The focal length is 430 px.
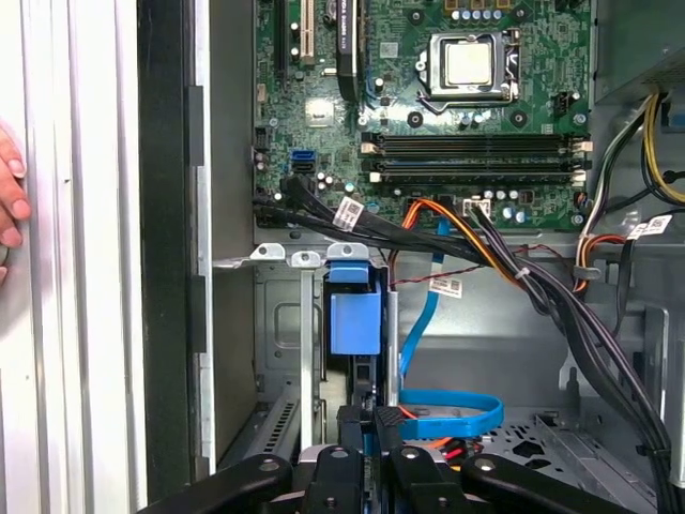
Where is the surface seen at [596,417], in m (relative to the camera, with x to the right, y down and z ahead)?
(0.182, 0.110, 0.299)

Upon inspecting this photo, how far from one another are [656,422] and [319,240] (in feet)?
0.761

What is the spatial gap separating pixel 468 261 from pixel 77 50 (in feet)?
1.172

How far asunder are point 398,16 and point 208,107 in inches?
8.21

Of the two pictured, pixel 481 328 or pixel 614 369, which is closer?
pixel 614 369

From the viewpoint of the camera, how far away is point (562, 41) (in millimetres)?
305

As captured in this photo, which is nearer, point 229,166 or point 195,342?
point 195,342

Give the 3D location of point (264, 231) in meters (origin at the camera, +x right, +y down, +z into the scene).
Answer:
(-0.059, -0.024, 0.332)

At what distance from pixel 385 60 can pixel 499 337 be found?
0.230m

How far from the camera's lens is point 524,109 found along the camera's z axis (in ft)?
1.012

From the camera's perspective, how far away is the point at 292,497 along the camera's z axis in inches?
4.15

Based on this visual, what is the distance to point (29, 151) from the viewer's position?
1.162ft

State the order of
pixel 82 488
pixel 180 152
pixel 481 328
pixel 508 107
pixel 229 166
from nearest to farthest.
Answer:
pixel 180 152 < pixel 229 166 < pixel 508 107 < pixel 481 328 < pixel 82 488

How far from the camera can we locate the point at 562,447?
27.5cm

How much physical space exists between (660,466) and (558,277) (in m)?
0.152

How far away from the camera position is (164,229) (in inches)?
6.60

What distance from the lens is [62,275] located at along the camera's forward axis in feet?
1.172

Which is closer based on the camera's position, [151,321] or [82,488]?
[151,321]

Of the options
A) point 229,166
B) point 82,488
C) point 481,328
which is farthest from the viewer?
point 82,488

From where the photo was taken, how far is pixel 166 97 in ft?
0.542

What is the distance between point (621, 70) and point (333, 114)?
0.199m

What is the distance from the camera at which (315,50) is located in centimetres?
31.5

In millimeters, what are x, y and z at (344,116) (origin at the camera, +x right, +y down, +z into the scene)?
(3, -110, 317)
